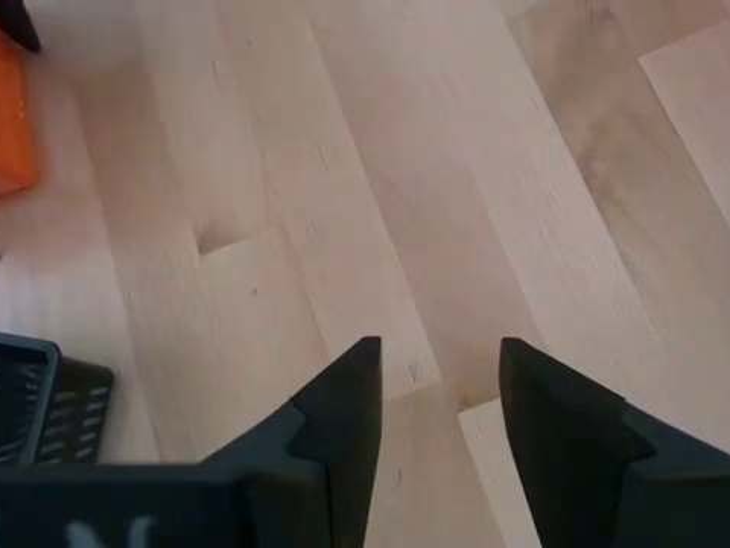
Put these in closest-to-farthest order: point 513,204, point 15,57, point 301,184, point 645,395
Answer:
point 645,395, point 513,204, point 301,184, point 15,57

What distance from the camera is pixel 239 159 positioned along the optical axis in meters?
0.26

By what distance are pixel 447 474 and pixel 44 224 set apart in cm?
25.1

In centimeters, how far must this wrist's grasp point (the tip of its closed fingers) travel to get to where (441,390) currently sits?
11.8

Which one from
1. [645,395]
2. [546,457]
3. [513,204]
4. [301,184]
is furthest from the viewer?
[301,184]

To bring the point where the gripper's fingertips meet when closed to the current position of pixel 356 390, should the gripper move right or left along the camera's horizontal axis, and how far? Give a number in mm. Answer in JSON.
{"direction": "left", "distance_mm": 20}

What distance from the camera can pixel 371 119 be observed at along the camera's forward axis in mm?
250

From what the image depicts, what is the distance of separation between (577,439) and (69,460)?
0.755ft

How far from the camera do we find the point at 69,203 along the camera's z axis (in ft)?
0.93

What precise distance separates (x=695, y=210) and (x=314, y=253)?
17.7 cm

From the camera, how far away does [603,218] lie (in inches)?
8.51

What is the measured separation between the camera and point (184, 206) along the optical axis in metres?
0.27

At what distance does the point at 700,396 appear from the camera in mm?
195

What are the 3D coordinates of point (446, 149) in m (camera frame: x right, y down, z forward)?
(0.040, -0.060, 0.238)

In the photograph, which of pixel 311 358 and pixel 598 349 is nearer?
pixel 598 349

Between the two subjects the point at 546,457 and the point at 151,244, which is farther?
the point at 151,244

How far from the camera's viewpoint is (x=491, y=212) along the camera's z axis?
22.8 centimetres

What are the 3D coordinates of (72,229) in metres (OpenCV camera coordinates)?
(-0.158, -0.024, 0.279)

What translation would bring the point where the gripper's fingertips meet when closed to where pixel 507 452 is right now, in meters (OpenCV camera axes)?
(0.043, 0.059, 0.101)

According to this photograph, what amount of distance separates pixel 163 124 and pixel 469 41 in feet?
0.56

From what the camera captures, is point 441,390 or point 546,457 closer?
point 546,457

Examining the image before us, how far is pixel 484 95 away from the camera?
9.40 inches

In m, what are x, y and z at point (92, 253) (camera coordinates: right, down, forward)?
(-0.145, -0.011, 0.273)

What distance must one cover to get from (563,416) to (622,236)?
16.8cm

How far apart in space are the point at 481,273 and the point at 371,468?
152 millimetres

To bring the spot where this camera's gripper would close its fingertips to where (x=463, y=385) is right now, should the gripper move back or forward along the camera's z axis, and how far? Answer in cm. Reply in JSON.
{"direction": "forward", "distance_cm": 11.0}

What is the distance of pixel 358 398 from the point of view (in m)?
0.07
